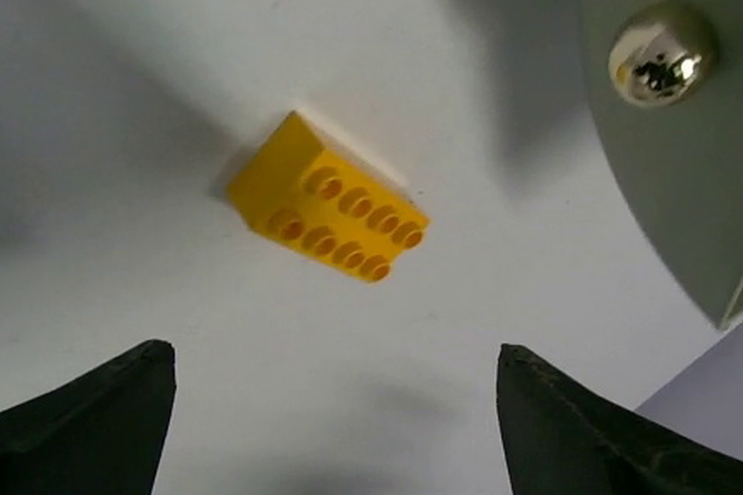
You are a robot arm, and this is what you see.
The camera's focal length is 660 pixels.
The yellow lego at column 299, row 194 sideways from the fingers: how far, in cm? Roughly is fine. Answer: left: 1
